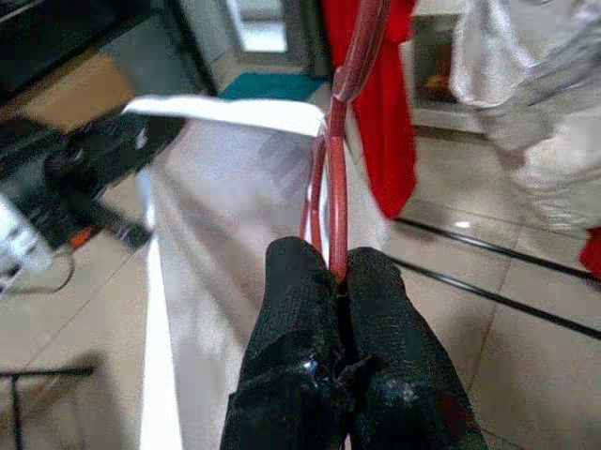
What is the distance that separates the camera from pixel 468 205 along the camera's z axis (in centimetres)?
108.8

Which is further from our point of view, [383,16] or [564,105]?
[564,105]

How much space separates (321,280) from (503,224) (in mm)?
1086

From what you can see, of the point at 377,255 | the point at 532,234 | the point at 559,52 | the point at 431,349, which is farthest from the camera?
the point at 532,234

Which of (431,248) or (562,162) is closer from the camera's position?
(562,162)

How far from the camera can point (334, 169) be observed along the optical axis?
95mm

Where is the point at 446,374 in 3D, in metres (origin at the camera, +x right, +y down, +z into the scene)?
(0.024, 0.025, 0.062)

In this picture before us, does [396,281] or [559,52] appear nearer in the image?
[396,281]

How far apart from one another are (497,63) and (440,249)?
1.774 ft

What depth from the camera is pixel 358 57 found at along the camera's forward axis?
3.22 inches

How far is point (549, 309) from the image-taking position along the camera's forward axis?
0.854 m

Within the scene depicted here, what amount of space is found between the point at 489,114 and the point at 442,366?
58.2 centimetres

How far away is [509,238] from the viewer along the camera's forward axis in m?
0.985

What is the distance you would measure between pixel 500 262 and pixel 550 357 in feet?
0.774

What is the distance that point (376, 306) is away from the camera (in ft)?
0.229

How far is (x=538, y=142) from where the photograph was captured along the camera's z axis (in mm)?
531

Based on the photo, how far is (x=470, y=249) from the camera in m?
0.991

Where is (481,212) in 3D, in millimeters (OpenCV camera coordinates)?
(504, -26, 1060)

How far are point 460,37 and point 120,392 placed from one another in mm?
1103

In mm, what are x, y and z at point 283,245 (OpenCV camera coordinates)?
(-4, 5, 88)

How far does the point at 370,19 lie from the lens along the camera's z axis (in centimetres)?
7.5

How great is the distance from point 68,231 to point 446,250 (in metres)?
0.954

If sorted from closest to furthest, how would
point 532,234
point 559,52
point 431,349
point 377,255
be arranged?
1. point 431,349
2. point 377,255
3. point 559,52
4. point 532,234
